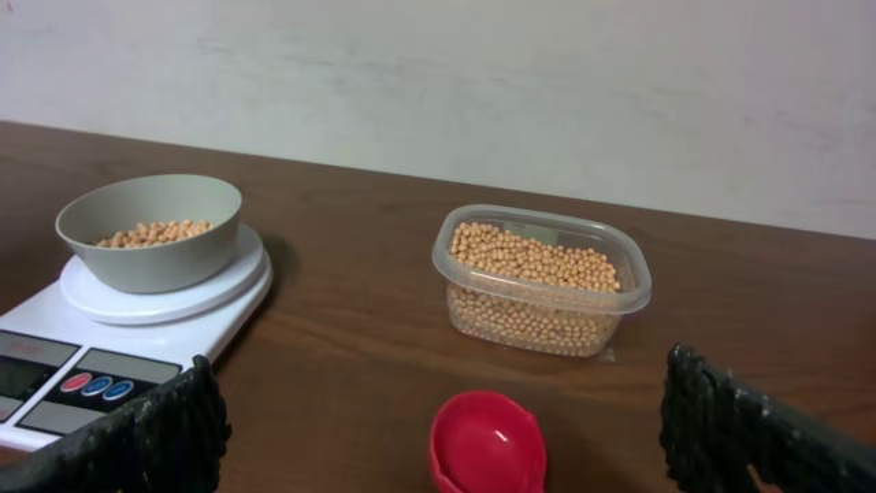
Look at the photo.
Should the end effector go left or right so it's aligned with the scale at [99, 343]? Left.
Should the end effector go left or right so it's aligned with the red scoop? Right.
Should the end effector go left or right so it's aligned with the bowl at [166, 197]? Left.
How far is the red scoop from the tool's pointing line, up or down, in the wrist camera image? Down: 15.3 cm.
Is the gripper going to be short of the scale even after moving 8.1 cm in the direction it points? Yes.
